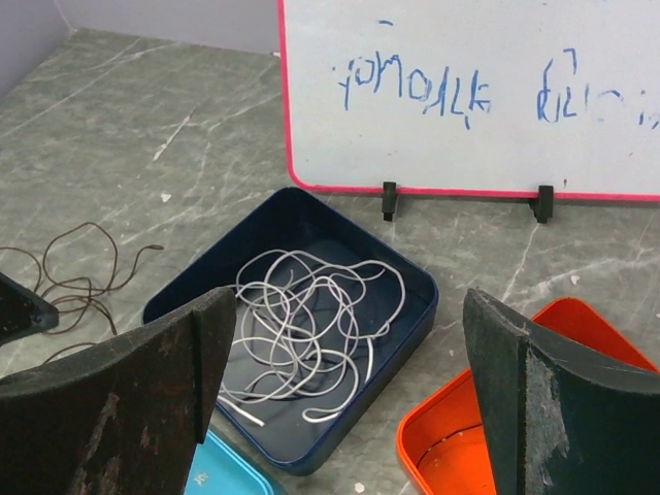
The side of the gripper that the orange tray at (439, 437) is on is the right.
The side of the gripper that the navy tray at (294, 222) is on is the left.
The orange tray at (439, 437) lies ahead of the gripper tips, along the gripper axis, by 2.5 cm.
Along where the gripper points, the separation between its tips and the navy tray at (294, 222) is 23.5 cm.
